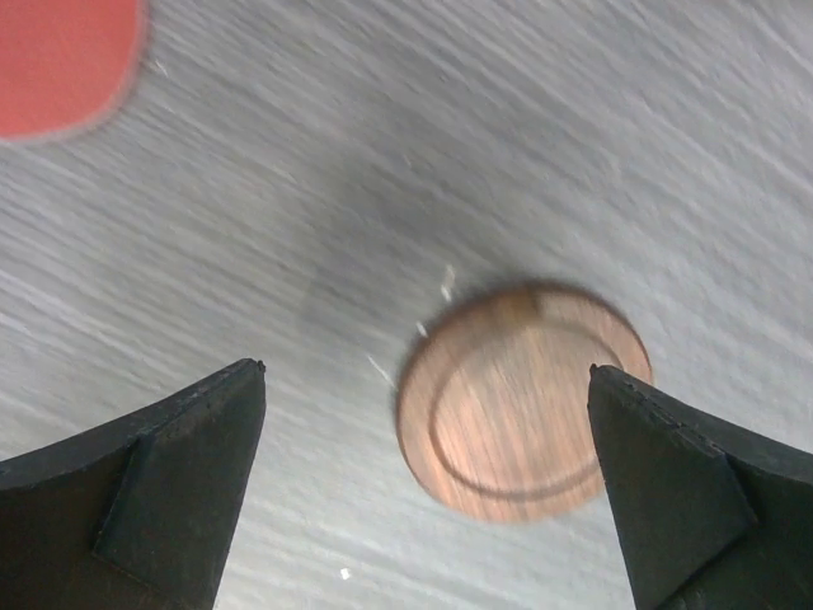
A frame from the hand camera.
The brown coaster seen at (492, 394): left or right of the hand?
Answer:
right
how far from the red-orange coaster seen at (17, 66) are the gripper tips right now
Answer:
134mm
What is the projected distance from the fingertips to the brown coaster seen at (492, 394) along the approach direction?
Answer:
17mm
